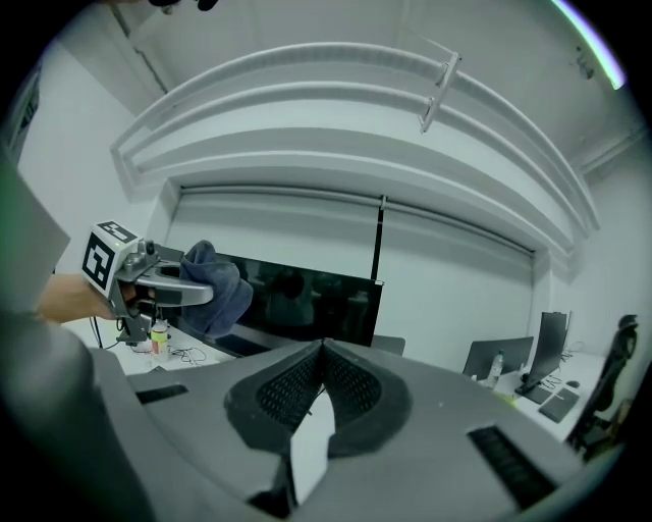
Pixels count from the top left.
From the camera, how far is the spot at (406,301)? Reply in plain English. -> 84.4 cm, roughly.
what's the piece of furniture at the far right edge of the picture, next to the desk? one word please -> chair
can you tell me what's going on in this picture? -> it's a fisheye view of a white office where someone's hand is working a gripper that holds a bluish-grey cloth, with desks and screens behind it.
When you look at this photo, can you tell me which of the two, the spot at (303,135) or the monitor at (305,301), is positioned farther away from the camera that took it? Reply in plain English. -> The spot at (303,135), I'd say.
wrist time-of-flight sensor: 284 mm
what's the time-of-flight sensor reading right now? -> the time-of-flight sensor reads 284 mm.
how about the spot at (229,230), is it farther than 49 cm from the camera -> Yes.
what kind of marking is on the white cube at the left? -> it has black and white square patterns on its faces, like a fiducial marker.
